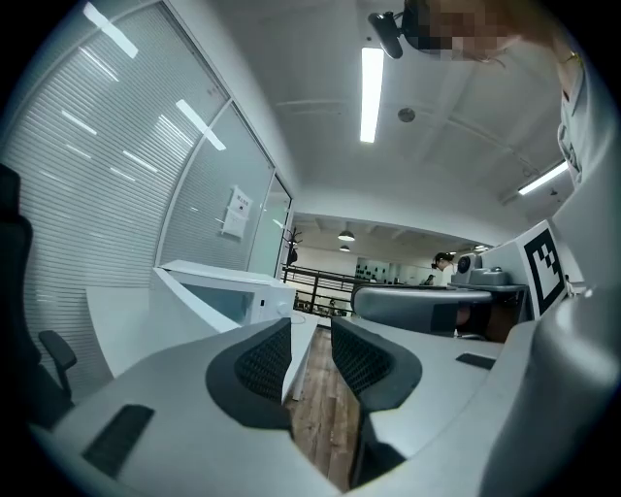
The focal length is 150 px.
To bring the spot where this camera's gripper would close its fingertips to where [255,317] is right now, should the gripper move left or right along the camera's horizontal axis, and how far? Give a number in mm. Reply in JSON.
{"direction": "left", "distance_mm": 201}

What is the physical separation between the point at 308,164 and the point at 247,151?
1.90 meters

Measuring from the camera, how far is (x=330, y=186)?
9.040 ft

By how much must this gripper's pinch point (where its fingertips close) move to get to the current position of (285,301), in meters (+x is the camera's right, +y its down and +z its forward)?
(-0.099, 0.138, 0.371)

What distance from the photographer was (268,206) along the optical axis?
6.455 ft

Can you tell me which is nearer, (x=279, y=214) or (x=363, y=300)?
(x=363, y=300)

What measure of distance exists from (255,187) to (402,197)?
2564 mm

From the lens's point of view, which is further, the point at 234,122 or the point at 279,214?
the point at 279,214

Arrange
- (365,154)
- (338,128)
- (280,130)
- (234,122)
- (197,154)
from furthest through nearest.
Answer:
(365,154) > (338,128) > (280,130) > (234,122) > (197,154)

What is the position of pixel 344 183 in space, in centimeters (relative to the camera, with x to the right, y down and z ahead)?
(64.2, -121.9, 271.9)

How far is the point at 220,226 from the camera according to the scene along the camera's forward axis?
3.875ft

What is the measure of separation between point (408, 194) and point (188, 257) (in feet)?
11.13

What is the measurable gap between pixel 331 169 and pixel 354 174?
49.2 centimetres

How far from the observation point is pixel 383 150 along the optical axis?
7.825 feet

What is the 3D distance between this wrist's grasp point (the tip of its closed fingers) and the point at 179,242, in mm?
1165

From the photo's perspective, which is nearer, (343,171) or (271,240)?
(271,240)

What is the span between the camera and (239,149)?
117.5cm

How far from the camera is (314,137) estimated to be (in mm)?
2338

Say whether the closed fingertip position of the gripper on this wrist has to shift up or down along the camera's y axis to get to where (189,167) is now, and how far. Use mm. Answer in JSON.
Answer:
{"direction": "up", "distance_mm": 596}

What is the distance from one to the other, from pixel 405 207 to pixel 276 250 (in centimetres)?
249.7

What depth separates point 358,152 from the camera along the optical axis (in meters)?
2.55

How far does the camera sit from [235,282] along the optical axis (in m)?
0.41

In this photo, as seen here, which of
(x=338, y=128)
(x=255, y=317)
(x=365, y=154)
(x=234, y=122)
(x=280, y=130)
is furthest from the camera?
(x=365, y=154)

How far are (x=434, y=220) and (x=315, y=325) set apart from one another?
2913mm

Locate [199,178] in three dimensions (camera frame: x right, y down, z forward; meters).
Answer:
(-0.837, -0.503, 0.871)

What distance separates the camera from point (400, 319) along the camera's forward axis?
0.09m

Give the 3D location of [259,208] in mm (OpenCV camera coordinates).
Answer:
(-651, -465, 1721)
